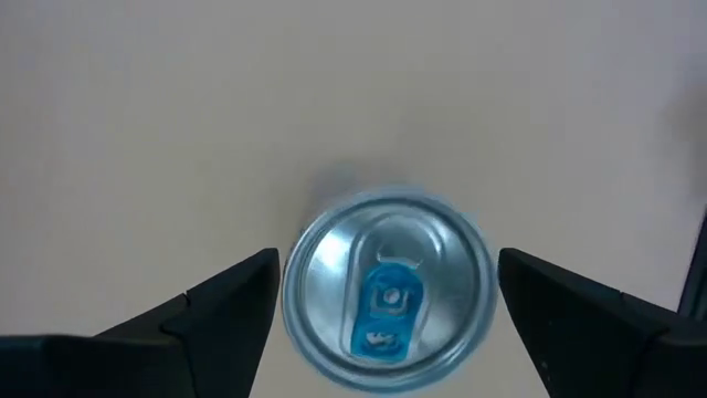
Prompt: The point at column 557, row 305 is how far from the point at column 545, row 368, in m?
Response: 0.017 m

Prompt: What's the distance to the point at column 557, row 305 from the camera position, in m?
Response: 0.080 m

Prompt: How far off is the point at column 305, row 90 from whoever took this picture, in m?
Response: 0.210 m

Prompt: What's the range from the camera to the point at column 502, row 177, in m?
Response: 0.233 m

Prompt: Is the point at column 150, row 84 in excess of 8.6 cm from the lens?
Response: yes

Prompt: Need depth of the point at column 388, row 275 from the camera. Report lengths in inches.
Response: 3.6 in

